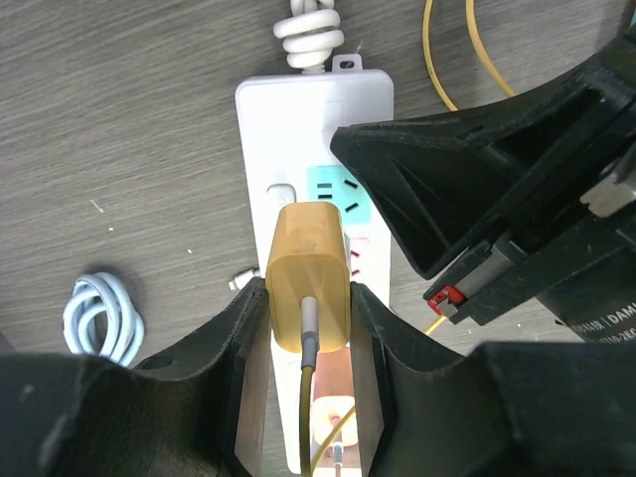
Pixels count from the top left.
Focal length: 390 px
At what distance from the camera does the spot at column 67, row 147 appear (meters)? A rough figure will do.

0.24m from the camera.

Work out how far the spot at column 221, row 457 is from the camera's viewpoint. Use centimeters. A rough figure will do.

Around 7cm.

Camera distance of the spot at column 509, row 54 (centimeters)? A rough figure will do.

Close to 20cm.

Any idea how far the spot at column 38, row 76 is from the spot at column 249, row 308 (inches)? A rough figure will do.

Just about 8in.

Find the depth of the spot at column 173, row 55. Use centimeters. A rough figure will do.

About 21cm from the camera.

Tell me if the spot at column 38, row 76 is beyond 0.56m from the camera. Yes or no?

No

